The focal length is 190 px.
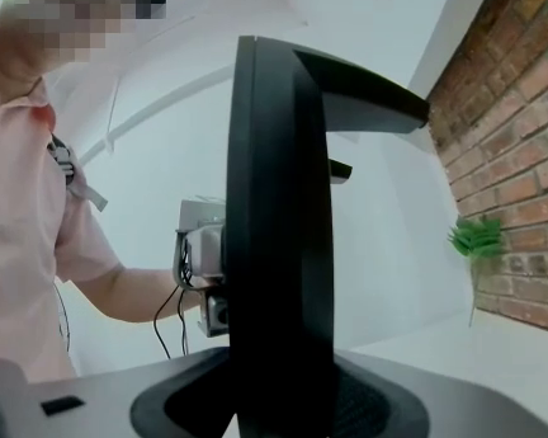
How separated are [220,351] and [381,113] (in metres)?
0.152

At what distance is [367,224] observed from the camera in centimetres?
66.6

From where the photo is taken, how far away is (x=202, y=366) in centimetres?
6.7

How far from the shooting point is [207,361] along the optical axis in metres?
0.073

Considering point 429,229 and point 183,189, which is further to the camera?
point 183,189

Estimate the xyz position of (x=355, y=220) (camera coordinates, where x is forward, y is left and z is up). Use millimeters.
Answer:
(677, -299, 1)

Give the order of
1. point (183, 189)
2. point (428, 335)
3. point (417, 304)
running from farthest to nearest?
point (183, 189)
point (417, 304)
point (428, 335)

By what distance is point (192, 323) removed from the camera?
2.281 feet

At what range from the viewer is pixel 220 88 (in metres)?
1.006

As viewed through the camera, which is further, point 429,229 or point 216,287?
point 429,229

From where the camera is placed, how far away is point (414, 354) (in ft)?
1.200

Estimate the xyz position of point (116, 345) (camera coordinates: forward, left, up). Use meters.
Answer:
(0.761, 0.922, -0.682)

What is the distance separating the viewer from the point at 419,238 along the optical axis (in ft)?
1.686

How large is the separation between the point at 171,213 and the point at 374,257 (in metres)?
0.909

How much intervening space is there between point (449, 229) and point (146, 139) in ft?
5.067

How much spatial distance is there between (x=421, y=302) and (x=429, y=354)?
0.169 m

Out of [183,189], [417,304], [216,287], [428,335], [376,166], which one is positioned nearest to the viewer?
[216,287]

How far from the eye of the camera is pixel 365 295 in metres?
0.606

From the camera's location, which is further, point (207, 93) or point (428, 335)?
point (207, 93)

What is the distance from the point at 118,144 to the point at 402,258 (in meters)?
1.744

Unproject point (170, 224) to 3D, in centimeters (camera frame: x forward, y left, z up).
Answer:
(87.1, 49.9, -1.2)

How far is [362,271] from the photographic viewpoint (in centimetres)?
63.0

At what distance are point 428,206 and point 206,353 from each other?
69.8 centimetres
